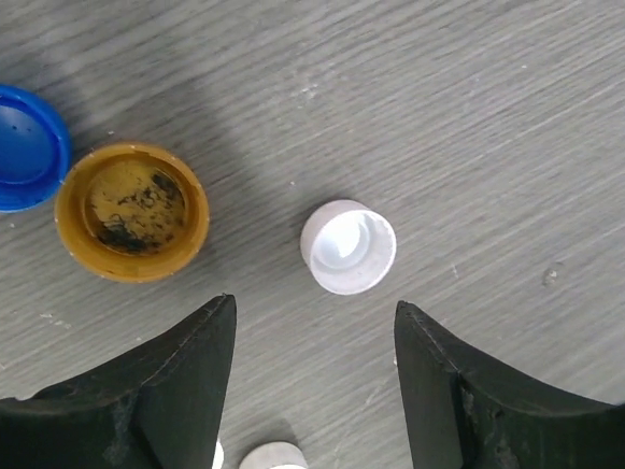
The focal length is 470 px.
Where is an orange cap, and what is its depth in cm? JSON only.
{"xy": [130, 198], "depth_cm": 13.8}
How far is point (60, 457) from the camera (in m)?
0.054
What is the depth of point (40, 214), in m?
0.133
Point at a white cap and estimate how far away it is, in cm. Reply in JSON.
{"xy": [346, 236], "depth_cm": 16.4}
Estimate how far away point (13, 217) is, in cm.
13.1
